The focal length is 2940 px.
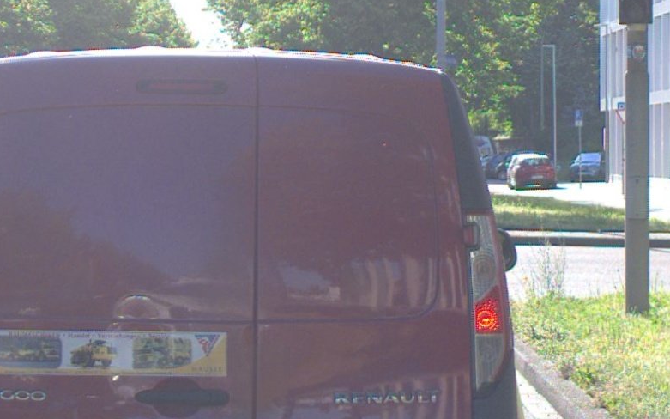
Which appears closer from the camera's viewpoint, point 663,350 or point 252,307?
point 252,307

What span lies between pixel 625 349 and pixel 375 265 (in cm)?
1173

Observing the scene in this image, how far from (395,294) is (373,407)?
0.29 metres

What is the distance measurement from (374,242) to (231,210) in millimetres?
373

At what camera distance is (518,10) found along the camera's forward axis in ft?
222

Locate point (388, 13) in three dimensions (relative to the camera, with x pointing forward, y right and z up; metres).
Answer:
(65.82, 1.18, 4.37)

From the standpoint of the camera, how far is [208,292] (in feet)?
24.4

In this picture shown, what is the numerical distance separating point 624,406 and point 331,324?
876cm

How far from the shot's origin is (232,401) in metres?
7.49

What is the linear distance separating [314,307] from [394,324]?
21cm

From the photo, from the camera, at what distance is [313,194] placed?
7.51 meters

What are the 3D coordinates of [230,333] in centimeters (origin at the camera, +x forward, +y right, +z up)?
(748, -27, -31)

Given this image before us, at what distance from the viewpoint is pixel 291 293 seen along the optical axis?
294 inches

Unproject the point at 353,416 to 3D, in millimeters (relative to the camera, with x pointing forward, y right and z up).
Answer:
(7480, 49, -524)

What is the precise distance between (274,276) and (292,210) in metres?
0.17

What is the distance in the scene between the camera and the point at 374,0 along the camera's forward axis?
2587 inches

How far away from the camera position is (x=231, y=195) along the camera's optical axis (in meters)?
7.50

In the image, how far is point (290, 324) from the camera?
748 centimetres

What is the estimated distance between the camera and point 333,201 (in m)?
7.50
